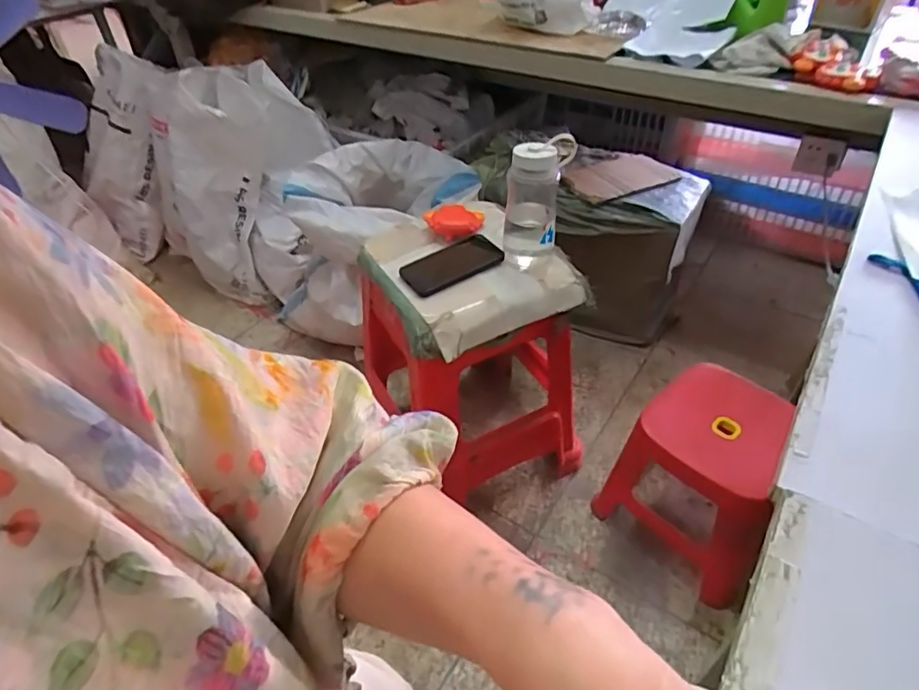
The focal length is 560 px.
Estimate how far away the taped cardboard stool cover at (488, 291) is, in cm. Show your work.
Edges: (410, 349), (582, 275)
Physical span ≈ 32.4 cm
Span in pixels = √((582 − 410)² + (349 − 275)²) = 187 px
Depth = focal length × physical span ÷ span in pixels = 560 × 32.4 ÷ 187 = 97.0 cm
